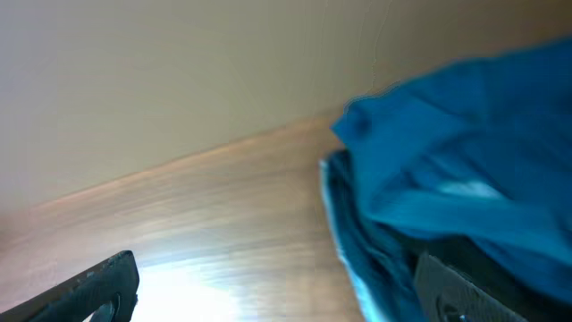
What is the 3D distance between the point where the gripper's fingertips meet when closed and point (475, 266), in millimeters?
215

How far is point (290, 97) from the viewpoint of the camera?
52.3 centimetres

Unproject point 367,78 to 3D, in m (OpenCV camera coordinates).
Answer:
(0.146, -0.141, 0.501)

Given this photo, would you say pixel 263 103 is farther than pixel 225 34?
Yes

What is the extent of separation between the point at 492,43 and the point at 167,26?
500mm

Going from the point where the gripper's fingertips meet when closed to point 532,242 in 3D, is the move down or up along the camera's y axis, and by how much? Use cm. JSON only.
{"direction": "down", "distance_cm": 2.6}

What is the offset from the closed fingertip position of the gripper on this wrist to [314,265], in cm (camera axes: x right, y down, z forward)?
(4.4, 11.5, 31.9)

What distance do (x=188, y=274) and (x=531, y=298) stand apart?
445 mm

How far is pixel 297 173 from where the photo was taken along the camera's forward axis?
1.662 feet

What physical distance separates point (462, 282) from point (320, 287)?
1.154ft

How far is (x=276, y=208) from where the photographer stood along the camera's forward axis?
0.486m

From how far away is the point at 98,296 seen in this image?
0.074 meters

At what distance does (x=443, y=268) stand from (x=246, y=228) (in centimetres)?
42.9

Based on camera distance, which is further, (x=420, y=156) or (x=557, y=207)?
(x=420, y=156)

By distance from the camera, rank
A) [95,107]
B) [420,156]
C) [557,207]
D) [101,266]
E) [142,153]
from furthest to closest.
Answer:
[142,153]
[95,107]
[420,156]
[557,207]
[101,266]

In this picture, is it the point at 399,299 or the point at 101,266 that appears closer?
the point at 101,266

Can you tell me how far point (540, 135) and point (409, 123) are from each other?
97 mm

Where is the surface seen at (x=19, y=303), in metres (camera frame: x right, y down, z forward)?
(-0.544, 0.296, 0.594)

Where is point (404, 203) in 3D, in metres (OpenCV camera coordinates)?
(0.115, 0.041, 0.274)

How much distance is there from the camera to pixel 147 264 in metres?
0.524

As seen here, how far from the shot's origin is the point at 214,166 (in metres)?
0.590

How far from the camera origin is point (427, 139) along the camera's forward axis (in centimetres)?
26.6

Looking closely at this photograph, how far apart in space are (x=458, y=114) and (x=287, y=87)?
0.967 ft

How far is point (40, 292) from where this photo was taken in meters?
0.589

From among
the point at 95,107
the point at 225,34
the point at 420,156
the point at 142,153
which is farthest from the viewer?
the point at 142,153

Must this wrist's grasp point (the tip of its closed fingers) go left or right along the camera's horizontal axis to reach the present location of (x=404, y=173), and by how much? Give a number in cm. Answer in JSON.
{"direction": "right", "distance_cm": 11.6}

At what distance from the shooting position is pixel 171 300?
46.8cm
